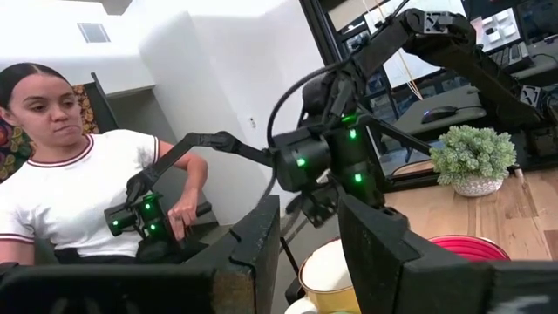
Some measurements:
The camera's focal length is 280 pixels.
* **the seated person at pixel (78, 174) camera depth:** 2.4 feet.
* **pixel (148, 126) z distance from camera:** 11.7 feet.
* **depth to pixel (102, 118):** 5.2 feet.
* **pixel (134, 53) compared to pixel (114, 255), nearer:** Pixel (114, 255).
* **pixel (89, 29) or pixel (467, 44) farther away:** Pixel (89, 29).
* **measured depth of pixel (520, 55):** 2.9 feet.
